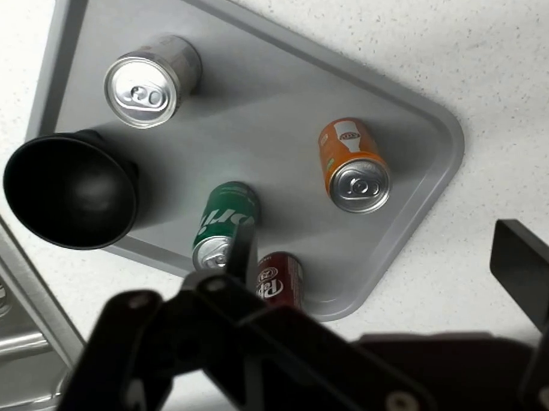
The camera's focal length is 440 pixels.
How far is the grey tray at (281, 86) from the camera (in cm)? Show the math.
Actual span: about 41.2 cm
Edges: (43, 64), (405, 241)
Apparent span = sqrt((405 - 43)^2 + (241 - 64)^2) = 403 px
Depth = focal length * actual span / apparent span = 440 * 41.2 / 403 = 45.0 cm
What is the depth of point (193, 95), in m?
0.435
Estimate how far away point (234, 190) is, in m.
0.459
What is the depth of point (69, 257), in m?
0.521
